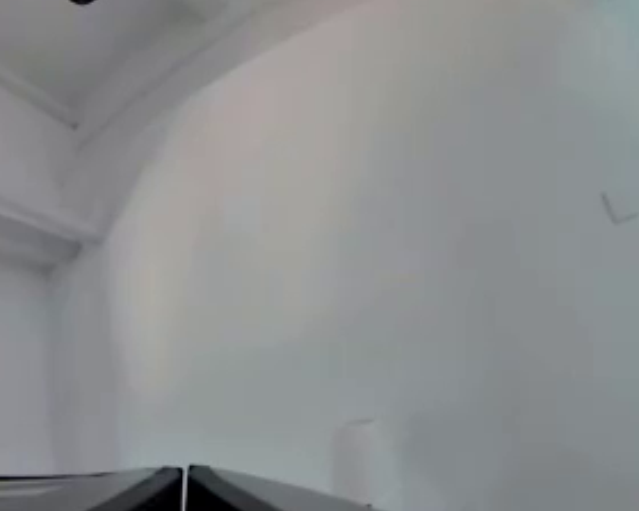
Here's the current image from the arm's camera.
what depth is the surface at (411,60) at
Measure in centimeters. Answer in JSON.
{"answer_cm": 121.7}
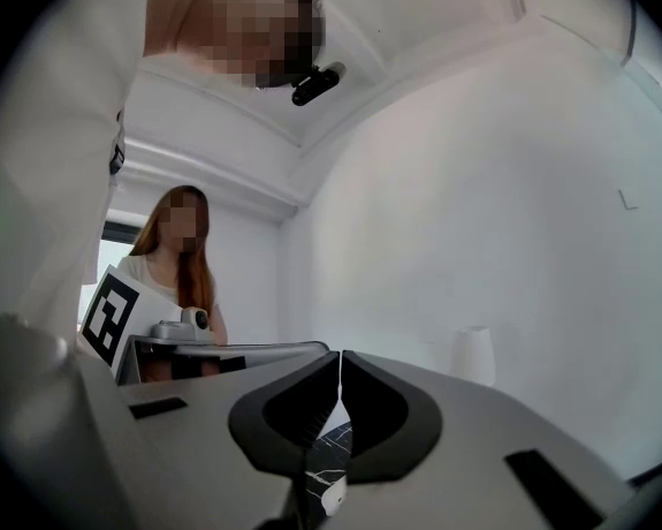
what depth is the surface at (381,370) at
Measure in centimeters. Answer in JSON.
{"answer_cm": 8.1}
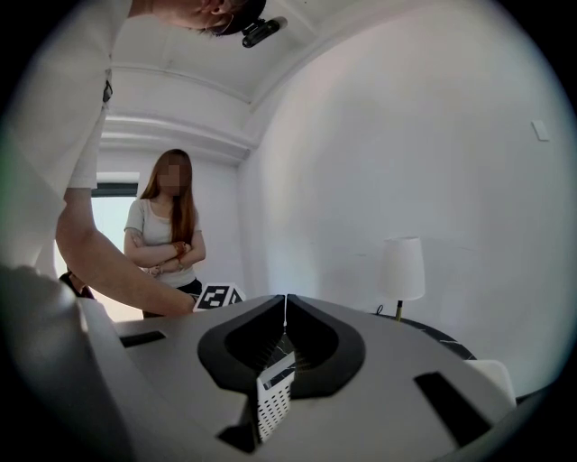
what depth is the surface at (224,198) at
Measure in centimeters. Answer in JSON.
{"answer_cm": 145.5}
